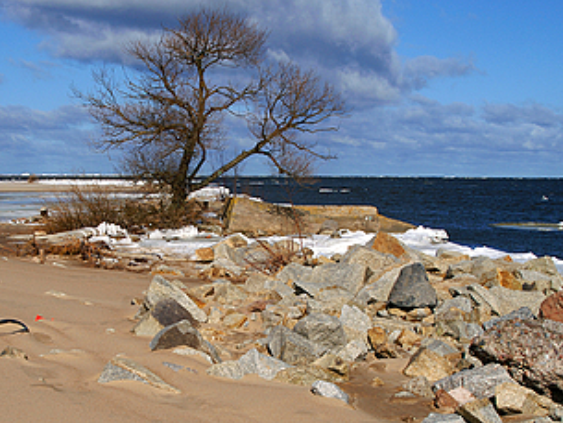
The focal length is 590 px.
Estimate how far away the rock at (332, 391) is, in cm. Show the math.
Edge pixels: (310, 386), (350, 397)
Actual size ≈ 27.5 cm
Size in the image = √((350 - 310)² + (397 - 386)²) = 41 px
Distance from the camera = focal length · actual size / size in the image = 590 · 27.5 / 41 = 395.7 cm
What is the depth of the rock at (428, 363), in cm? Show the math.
Edge pixels: (410, 358), (451, 374)
Actual size ≈ 34.9 cm
Size in the image = √((451 - 410)² + (374 - 358)²) = 44 px
Distance from the camera = focal length · actual size / size in the image = 590 · 34.9 / 44 = 468.0 cm
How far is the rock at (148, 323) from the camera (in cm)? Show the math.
Edge pixels: (134, 335), (153, 316)
Actual size ≈ 23.4 cm
Size in the image = √((153 - 134)² + (335 - 316)²) = 27 px
Distance from the camera = focal length · actual size / size in the image = 590 · 23.4 / 27 = 511.3 cm
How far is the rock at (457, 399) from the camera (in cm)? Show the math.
Edge pixels: (433, 401), (475, 397)
Actual size ≈ 29.3 cm
Size in the image = √((475 - 433)² + (401 - 397)²) = 42 px
Distance from the camera = focal length · actual size / size in the image = 590 · 29.3 / 42 = 411.6 cm
